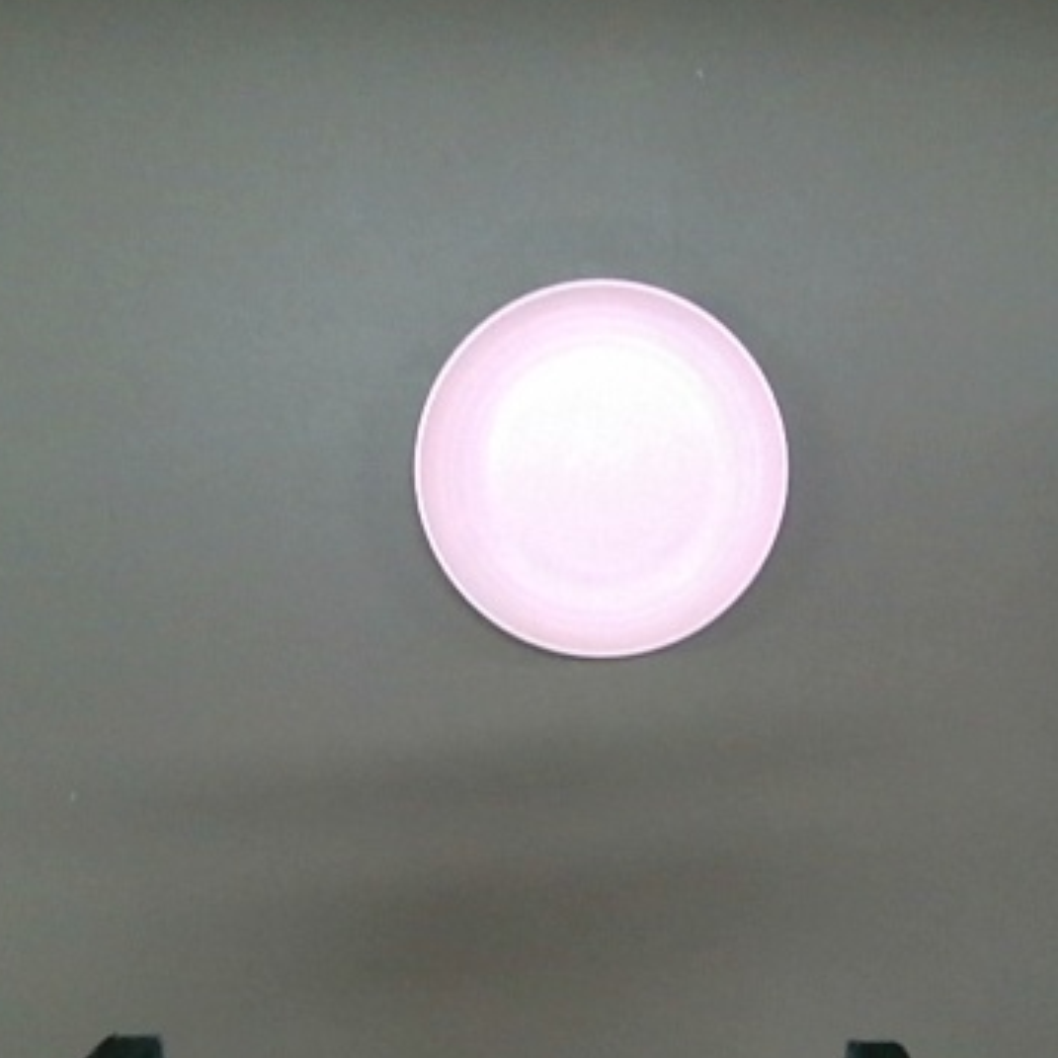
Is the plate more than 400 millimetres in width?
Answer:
no
